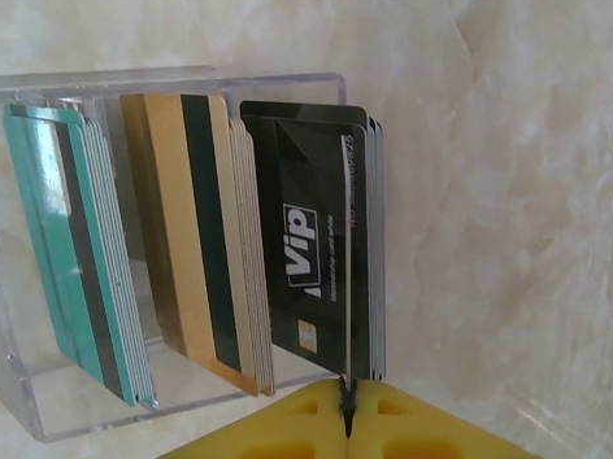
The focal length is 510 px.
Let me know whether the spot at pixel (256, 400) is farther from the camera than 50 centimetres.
no
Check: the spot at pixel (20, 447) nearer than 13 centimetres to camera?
no
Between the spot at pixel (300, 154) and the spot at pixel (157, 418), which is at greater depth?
the spot at pixel (157, 418)
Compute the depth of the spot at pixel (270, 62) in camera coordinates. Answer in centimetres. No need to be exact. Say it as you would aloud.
twenty centimetres
